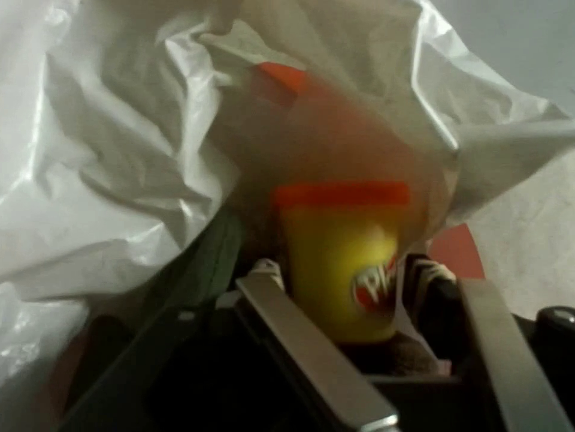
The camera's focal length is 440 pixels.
Input: How far is the yellow tub near 335,257 located from the red lid near 341,194?
[A] 0.010 m [B] 0.021 m [C] 0.005 m [D] 0.002 m
Output: B
Input: whether the point at 460,269 is farther from the viewer than the red lid near 341,194
[A] Yes [B] No
Output: A
Input: Depth reading at the yellow tub near 335,257?
[A] 0.146 m [B] 0.070 m
Output: A
Input: Tell me how far into the scene the point at 163,366 sits, measured from the camera.
[A] 0.431 m [B] 0.939 m [C] 0.091 m [D] 0.198 m
Output: C
Input: does the point at 497,164 exceed 0.26 m in distance from the camera
[A] Yes [B] No
Output: B
Input: closer to camera: the point at 573,189 or the point at 511,137?
[A] the point at 511,137 [B] the point at 573,189
Output: A
Input: Can you measure the point at 511,137 to the point at 573,189?
[A] 0.094 m [B] 0.044 m [C] 0.203 m
Output: A
